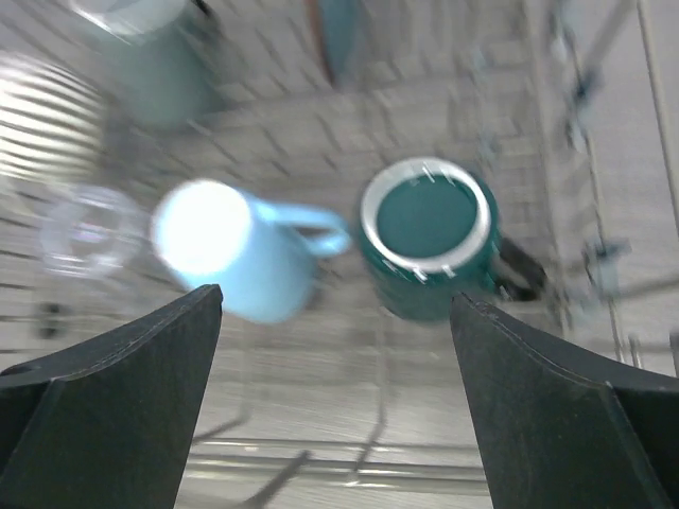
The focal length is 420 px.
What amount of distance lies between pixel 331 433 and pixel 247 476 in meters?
0.079

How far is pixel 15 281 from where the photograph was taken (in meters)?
0.427

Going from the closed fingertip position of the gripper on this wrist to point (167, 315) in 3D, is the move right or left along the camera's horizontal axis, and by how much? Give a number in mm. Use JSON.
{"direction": "left", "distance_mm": 45}

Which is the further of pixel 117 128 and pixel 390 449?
pixel 117 128

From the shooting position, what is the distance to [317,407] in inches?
13.40

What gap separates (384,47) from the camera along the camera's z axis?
0.393 meters

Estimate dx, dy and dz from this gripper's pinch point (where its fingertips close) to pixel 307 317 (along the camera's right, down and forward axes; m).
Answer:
(-0.027, 0.037, 0.209)

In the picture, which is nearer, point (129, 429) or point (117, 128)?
point (129, 429)

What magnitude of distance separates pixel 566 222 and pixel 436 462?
0.705 feet

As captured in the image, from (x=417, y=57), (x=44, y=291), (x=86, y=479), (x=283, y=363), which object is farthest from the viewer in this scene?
(x=44, y=291)

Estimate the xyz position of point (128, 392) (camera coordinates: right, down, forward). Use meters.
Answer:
(-0.044, 0.029, 0.086)

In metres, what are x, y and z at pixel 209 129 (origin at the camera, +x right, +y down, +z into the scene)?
(-0.130, -0.123, 0.410)

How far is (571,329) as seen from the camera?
31.6 cm

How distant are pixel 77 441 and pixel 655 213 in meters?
0.389

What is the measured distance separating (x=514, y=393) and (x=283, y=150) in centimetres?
33.7

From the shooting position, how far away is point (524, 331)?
10.3 centimetres

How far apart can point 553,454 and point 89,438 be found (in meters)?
0.086

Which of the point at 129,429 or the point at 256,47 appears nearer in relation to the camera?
the point at 129,429

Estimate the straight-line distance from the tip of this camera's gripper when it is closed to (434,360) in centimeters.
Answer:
20.8

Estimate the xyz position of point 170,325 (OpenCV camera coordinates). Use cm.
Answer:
(-4.4, 1.8, 10.7)

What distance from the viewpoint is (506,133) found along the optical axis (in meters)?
0.354

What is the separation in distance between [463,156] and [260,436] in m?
0.293

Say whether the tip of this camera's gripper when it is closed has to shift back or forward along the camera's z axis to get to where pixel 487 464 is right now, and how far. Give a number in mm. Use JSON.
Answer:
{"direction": "back", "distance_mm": 37}

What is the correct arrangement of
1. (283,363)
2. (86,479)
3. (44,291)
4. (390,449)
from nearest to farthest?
1. (86,479)
2. (390,449)
3. (283,363)
4. (44,291)

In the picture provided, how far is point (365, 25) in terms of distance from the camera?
40.1 centimetres

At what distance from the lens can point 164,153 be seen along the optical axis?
41.5cm

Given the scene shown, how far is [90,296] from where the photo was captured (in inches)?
15.93
